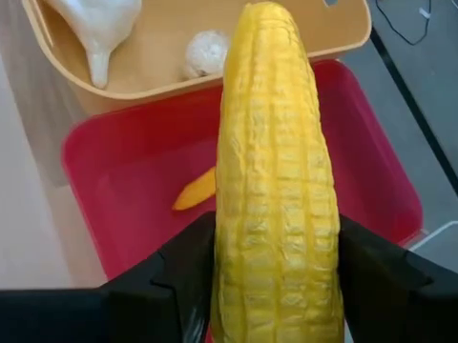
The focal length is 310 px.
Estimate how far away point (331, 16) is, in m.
0.237
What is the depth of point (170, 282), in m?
0.061
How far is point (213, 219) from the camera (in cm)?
9.8
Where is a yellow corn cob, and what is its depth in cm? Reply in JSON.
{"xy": [275, 301], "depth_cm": 7.7}
